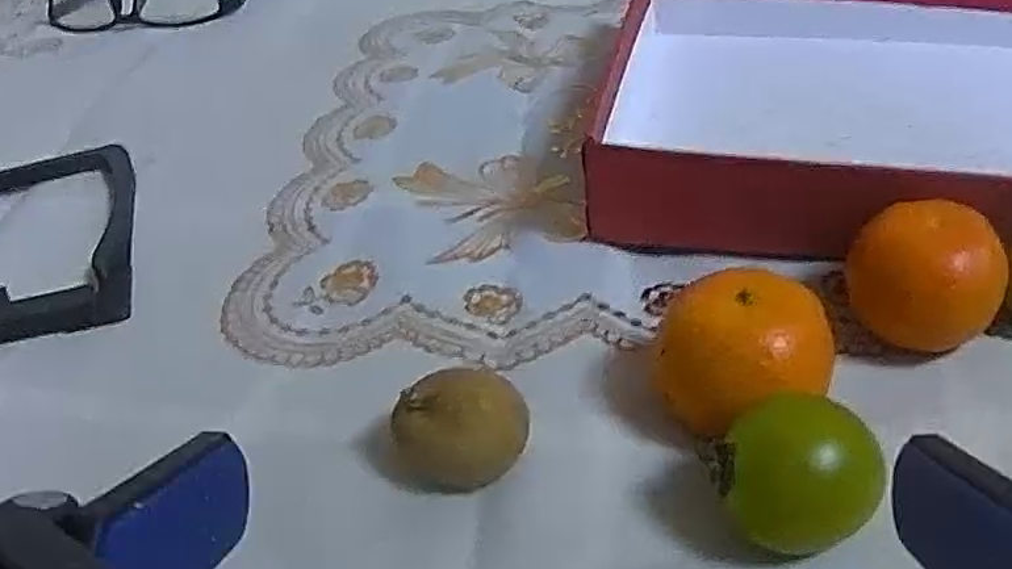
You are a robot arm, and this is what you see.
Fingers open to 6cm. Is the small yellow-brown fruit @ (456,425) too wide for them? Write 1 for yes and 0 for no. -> 0
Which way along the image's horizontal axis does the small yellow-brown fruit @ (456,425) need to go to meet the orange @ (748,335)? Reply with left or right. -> Right
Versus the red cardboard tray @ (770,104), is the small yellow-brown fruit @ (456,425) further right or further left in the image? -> Left
